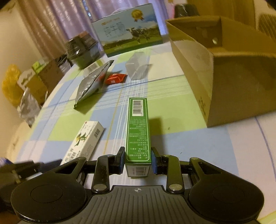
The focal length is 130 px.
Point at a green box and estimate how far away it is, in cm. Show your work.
Pixel: (138, 127)
Edges: (126, 137), (150, 137)
Span in the image = 150 − 126 = 24 px
Real span ≈ 2.5 cm
Depth = focal length × real span ÷ span in the image = 130 × 2.5 ÷ 24 = 13.5 cm
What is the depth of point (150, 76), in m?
0.350
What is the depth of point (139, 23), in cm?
42.7
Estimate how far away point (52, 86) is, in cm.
106.8
